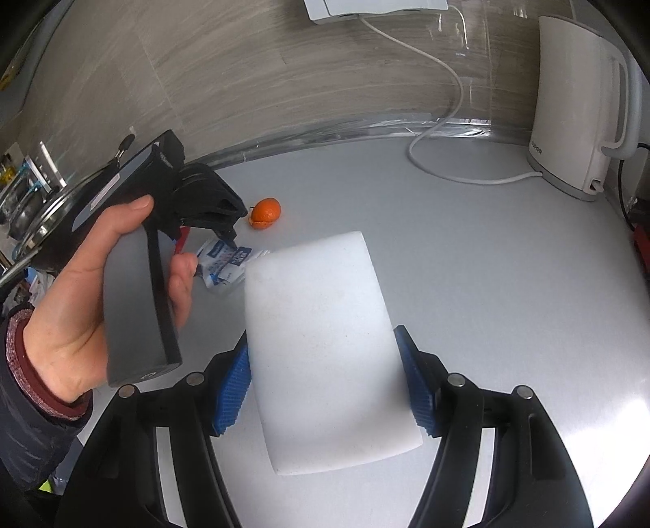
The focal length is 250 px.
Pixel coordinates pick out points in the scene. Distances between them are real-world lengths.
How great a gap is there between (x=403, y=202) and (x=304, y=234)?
0.381 feet

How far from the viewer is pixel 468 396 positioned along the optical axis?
61 mm

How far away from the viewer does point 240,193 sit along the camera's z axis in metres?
0.371

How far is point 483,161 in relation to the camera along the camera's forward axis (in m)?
0.284

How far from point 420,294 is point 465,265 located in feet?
0.171

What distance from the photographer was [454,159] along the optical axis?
29.7cm

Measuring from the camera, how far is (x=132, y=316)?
0.083 meters

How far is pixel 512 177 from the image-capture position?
9.61 inches

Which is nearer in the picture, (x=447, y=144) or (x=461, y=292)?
(x=461, y=292)

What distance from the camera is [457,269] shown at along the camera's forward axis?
195 mm

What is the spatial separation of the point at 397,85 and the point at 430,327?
360 millimetres

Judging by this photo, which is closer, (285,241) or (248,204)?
(285,241)

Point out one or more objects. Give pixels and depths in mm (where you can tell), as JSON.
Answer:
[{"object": "white foam block", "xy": [325, 349], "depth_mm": 99}, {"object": "peel", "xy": [265, 211], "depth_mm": 281}, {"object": "packet", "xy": [224, 268], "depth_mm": 255}, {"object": "white kettle", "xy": [577, 106]}]

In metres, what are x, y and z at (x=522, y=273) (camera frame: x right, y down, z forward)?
(0.178, 0.005, 0.174)

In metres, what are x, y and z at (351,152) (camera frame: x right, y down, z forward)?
(0.043, -0.180, 0.364)

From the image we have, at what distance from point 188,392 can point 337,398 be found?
0.056 m

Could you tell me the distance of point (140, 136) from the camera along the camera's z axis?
42.4cm

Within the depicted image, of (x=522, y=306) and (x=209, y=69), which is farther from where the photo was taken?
(x=209, y=69)
